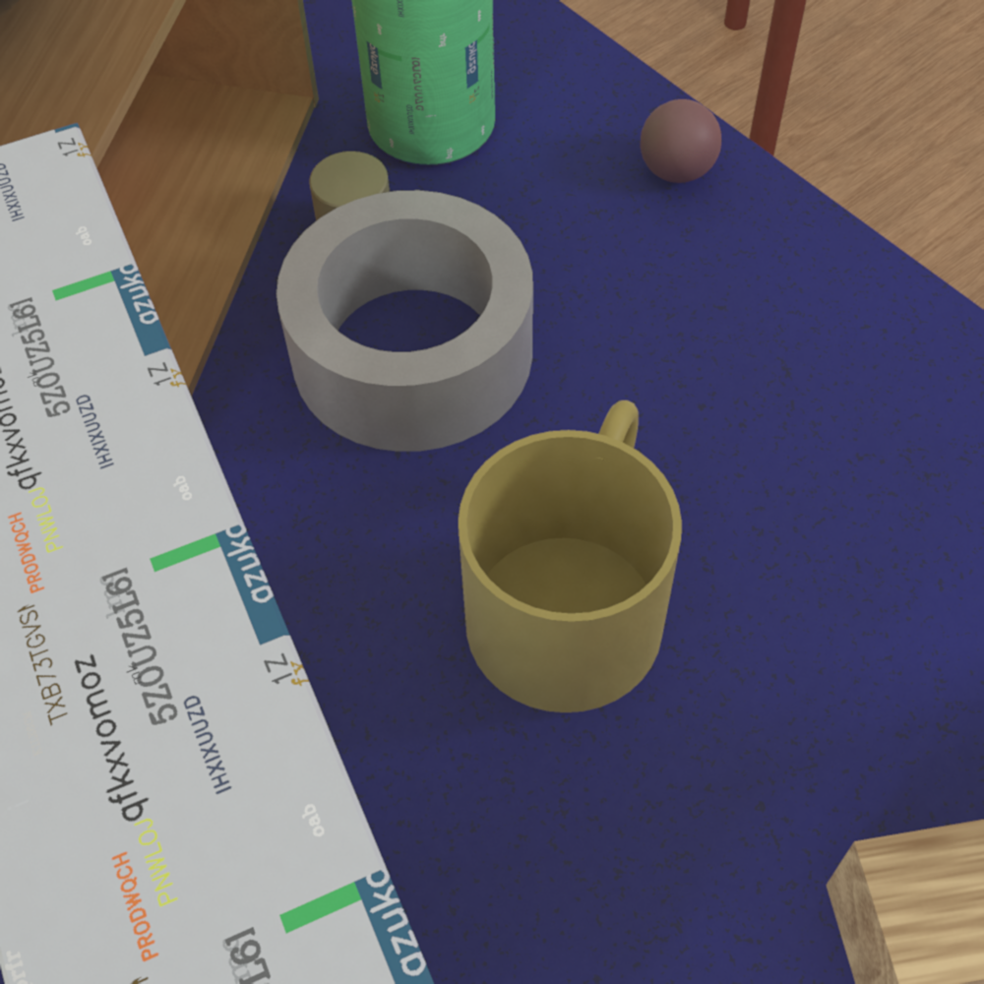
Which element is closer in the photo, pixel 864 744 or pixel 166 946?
pixel 166 946

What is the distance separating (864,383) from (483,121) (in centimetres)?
23.1

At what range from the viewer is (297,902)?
208 millimetres

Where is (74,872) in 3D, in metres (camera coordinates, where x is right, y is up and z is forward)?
(-0.065, -0.059, 0.211)

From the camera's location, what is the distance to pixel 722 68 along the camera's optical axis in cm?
165.9

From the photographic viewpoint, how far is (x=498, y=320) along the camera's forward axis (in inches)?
22.65

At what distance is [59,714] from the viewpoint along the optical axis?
226 mm

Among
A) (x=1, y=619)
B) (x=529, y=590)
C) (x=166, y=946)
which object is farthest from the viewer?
(x=529, y=590)

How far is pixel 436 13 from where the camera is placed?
24.03 inches

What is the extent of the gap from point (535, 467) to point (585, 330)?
134 millimetres

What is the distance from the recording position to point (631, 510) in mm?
529

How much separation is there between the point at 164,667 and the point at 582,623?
0.828 feet

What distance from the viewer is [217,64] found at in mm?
707

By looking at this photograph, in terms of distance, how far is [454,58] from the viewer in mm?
635

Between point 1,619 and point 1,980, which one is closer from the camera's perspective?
point 1,619

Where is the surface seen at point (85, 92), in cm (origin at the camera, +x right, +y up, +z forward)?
(-14.9, 14.6, 49.8)

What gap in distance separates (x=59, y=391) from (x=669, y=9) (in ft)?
5.26

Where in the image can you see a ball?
(680, 141)
